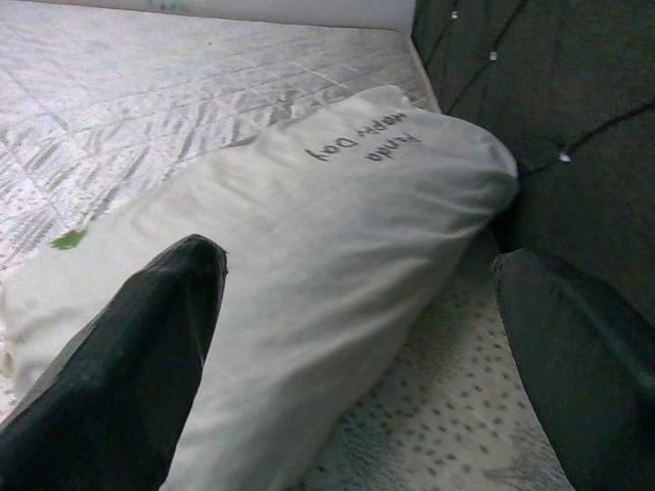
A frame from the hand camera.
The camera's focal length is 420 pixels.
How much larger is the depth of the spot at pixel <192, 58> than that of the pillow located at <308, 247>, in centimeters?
67.7

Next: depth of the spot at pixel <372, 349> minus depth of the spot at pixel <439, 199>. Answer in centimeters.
-9.6

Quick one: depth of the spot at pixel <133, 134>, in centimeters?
77.1

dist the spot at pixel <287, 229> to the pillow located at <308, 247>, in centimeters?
2.6

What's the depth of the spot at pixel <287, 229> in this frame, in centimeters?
37.2

